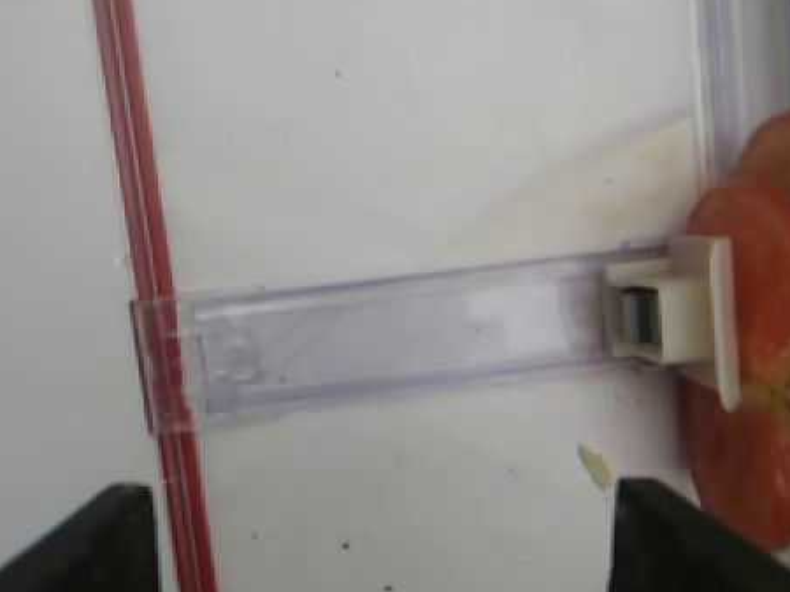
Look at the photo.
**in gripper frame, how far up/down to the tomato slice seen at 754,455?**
It's 0.031 m down.

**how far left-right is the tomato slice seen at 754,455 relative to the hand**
0.090 m to the right, approximately.

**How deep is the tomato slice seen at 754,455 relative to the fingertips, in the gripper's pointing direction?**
Still 0.080 m.

